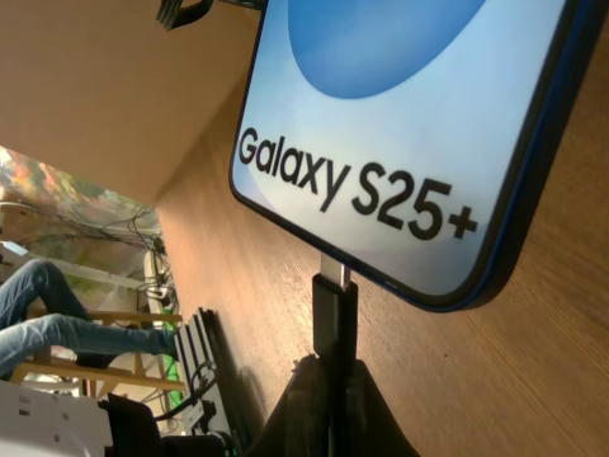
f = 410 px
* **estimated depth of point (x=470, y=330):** 0.309 metres
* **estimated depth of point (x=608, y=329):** 0.246 metres
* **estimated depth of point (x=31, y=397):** 0.296 metres
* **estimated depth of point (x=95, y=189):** 2.404 metres
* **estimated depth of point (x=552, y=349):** 0.265 metres
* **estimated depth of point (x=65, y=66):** 0.646 metres
